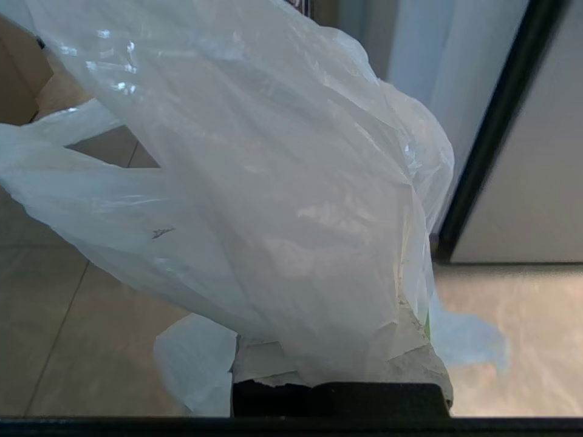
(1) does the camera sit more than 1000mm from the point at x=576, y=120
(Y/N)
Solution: N
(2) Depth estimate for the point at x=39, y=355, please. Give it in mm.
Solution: 754mm.
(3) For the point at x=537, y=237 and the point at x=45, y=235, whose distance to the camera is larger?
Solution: The point at x=45, y=235 is further away.
